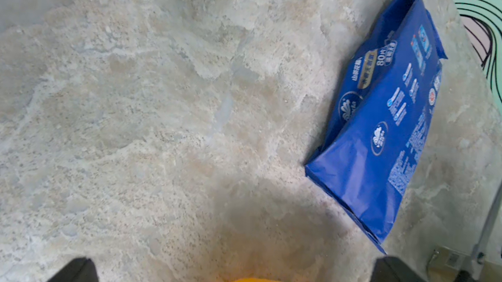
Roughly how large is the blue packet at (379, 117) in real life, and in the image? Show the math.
Physical span ≈ 19.9 cm
Edge pixels: (344, 208), (424, 6)
Span in pixels = √((424 − 344)² + (208 − 6)²) = 217 px
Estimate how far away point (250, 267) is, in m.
0.208
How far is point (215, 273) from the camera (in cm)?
19.3
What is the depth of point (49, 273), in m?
0.145
